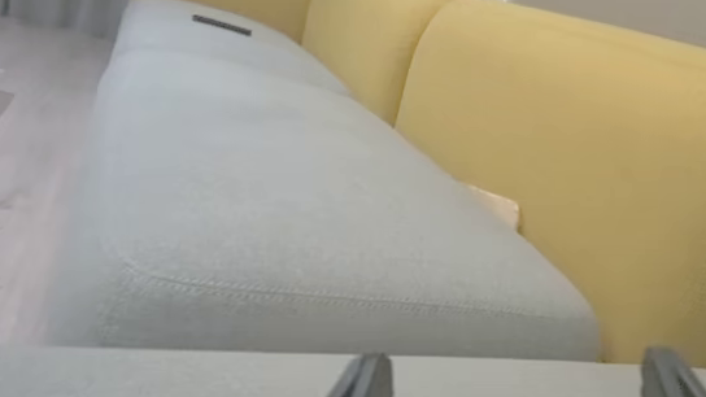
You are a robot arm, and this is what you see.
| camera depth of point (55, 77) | 2.62 m |
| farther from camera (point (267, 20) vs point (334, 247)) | point (267, 20) |
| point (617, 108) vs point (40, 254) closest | point (617, 108) |
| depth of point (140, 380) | 0.35 m |
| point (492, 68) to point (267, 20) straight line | 1.75 m |
